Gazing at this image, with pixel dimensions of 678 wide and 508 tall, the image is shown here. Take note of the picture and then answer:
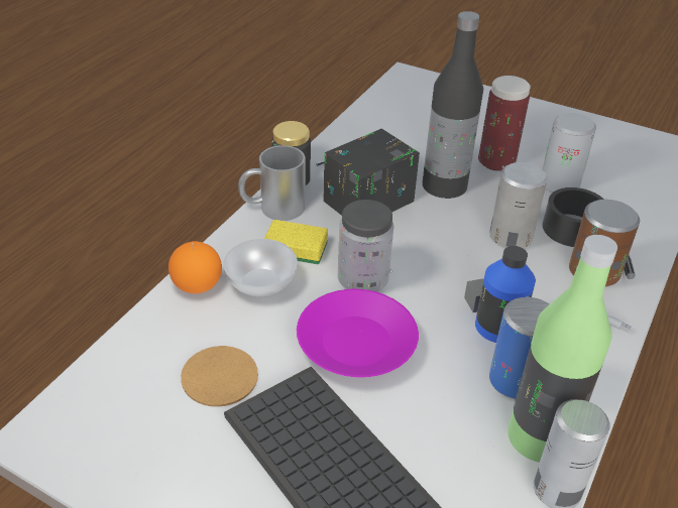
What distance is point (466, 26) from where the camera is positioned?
3.807ft

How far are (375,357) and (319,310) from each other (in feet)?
0.346

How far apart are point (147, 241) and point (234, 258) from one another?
45.68 inches

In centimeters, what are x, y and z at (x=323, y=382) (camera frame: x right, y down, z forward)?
(-2.0, 16.2, 100.5)

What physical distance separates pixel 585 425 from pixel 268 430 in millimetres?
356

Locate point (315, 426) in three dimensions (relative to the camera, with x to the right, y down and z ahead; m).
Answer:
(-0.028, 0.207, 0.952)

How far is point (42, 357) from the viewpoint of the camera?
1.906m

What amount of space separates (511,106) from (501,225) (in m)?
0.220

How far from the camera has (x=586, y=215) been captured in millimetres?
1130

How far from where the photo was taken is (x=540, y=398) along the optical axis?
0.881 meters

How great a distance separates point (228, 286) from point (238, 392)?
20.2cm

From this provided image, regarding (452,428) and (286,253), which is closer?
(452,428)

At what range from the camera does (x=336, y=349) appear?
106.2 centimetres

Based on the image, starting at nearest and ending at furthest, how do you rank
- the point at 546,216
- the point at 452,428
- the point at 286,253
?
the point at 452,428 → the point at 286,253 → the point at 546,216

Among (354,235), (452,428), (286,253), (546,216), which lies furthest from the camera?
(546,216)

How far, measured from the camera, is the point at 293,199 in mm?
1252

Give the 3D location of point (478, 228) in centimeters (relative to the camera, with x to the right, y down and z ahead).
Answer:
(22.1, -4.1, 127.4)

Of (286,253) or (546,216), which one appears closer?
(286,253)

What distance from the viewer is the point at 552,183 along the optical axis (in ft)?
4.390

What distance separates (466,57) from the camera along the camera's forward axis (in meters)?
1.191

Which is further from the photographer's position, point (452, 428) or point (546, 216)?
point (546, 216)

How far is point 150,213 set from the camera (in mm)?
2350

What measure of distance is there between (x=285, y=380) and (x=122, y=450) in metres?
0.214
